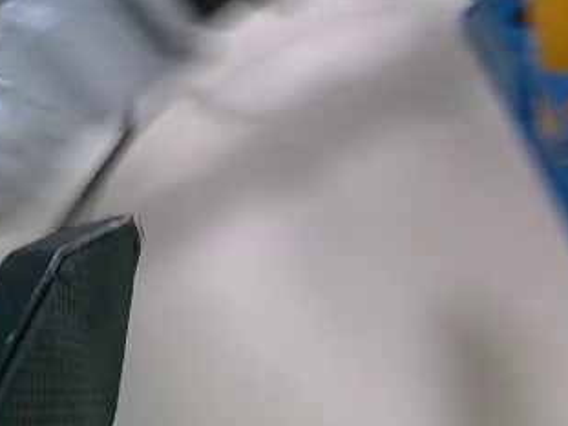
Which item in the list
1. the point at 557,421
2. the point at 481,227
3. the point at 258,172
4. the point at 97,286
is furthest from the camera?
the point at 258,172

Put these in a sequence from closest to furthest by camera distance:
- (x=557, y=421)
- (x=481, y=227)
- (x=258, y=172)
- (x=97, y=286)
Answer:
(x=97, y=286) < (x=557, y=421) < (x=481, y=227) < (x=258, y=172)

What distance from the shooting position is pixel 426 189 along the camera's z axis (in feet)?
0.929

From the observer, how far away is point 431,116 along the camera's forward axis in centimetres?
31.9

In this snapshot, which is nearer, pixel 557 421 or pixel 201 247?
pixel 557 421

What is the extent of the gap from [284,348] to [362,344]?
1.07 inches

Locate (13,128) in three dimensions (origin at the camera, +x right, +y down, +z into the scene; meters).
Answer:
(-0.086, -0.027, 0.233)

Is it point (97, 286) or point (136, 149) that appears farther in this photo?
point (136, 149)

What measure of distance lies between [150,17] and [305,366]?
12.4cm

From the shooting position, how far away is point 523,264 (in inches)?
9.45

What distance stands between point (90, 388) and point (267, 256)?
0.641ft

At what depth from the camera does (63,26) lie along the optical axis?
229 mm

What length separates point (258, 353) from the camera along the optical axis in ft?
0.798

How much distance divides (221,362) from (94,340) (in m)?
0.165

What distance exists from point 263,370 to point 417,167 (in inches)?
4.33

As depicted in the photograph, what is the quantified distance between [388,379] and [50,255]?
160mm

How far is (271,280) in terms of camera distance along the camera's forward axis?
267 mm

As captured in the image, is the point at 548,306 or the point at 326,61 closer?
the point at 548,306

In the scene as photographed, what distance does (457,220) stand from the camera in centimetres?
26.5

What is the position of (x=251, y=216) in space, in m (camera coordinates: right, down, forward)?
(-0.013, 0.002, 0.297)

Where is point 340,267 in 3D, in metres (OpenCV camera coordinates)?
(0.021, 0.020, 0.263)

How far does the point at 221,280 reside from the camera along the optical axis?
0.272 metres

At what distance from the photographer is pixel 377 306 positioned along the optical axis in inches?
9.62
